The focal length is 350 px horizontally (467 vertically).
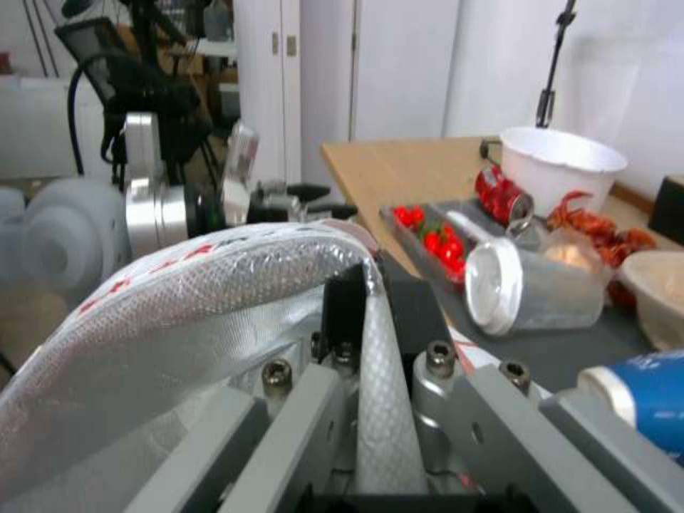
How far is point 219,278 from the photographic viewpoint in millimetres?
125

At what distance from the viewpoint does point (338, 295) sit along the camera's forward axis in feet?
0.378

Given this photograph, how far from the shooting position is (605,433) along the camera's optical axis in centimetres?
6.8

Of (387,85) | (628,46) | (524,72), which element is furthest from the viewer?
(387,85)

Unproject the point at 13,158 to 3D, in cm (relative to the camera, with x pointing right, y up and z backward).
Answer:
(-207.0, 48.0, -214.2)

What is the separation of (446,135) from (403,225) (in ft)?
3.482

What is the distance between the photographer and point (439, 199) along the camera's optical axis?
695 millimetres

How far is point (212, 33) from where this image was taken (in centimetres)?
222.1

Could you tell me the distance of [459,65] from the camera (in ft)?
4.421

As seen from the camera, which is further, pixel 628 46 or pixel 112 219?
pixel 628 46

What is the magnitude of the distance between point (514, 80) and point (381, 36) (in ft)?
1.492

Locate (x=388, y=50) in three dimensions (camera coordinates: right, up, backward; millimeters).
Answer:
(161, 566, -1234)

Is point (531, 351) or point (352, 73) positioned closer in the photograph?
point (531, 351)

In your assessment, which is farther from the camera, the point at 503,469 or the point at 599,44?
the point at 599,44

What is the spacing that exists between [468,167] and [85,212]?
767mm

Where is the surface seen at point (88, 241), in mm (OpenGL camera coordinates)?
(-232, 13, -311)

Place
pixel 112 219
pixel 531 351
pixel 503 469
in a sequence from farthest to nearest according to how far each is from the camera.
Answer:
pixel 531 351 → pixel 112 219 → pixel 503 469

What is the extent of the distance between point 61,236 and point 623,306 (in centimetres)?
64.7

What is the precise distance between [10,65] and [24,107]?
0.399 meters

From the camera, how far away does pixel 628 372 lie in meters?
0.294

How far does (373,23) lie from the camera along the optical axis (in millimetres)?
1178

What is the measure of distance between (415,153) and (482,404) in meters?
0.852

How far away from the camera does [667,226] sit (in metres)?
0.624
